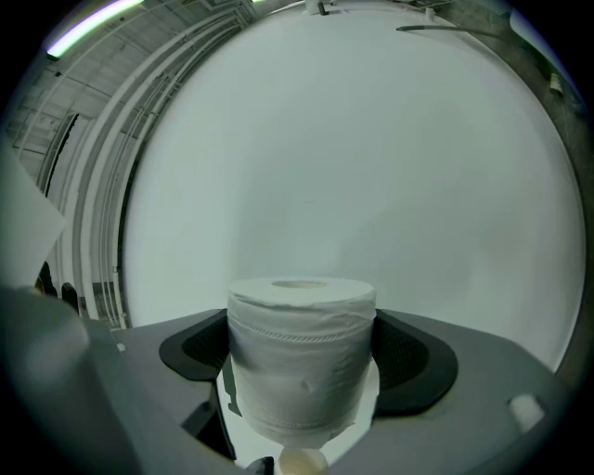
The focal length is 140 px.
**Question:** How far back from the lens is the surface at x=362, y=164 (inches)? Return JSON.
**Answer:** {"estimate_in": 5.4}

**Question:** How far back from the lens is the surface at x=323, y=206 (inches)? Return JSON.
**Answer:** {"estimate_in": 5.9}

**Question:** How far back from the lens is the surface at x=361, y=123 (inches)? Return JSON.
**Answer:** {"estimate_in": 5.3}

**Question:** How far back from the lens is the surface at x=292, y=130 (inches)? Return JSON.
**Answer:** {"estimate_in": 6.2}

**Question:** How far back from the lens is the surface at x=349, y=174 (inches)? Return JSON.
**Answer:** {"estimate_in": 5.5}

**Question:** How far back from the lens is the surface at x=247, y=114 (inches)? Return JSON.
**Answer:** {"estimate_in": 7.1}

